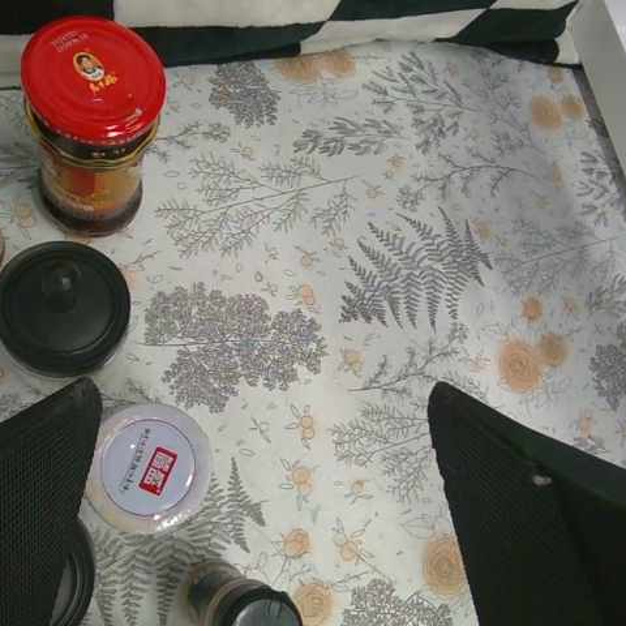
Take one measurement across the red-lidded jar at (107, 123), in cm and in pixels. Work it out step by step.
Actual span ≈ 6.0 cm
Opposite edges: (35, 131), (158, 118)
Span in the image = √((158 − 35)² + (131 − 118)²) = 124 px
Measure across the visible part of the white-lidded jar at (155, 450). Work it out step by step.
Actual span ≈ 5.9 cm
Opposite edges: (137, 533), (166, 406)
Span in the image = √((166 − 137)² + (533 − 406)²) = 130 px
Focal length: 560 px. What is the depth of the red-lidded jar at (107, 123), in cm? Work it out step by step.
Distance from the camera = focal length × actual span / span in the image = 560 × 6.0 / 124 = 27.1 cm
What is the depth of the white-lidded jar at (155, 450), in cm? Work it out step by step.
Distance from the camera = focal length × actual span / span in the image = 560 × 5.9 / 130 = 25.4 cm
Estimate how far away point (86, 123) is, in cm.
25.4
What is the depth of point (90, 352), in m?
0.257
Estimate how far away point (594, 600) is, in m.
0.075
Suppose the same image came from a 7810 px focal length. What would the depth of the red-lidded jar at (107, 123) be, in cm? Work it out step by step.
Distance from the camera = focal length × actual span / span in the image = 7810 × 6.0 / 124 = 377.9 cm
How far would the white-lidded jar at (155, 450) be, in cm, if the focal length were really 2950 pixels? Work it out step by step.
Distance from the camera = focal length × actual span / span in the image = 2950 × 5.9 / 130 = 133.9 cm
